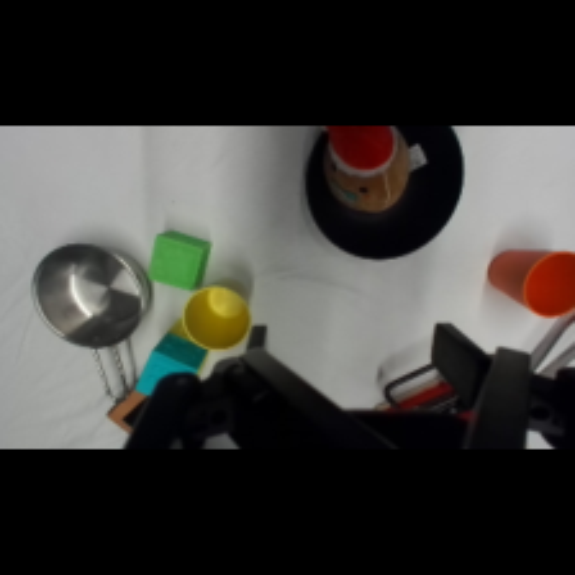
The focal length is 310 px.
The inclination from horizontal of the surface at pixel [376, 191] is 51 deg.
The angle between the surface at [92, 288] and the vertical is 88 deg.
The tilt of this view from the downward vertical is 13 deg.
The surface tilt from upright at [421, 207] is 36 deg.
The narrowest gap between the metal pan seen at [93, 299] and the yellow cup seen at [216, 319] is 56 millimeters.
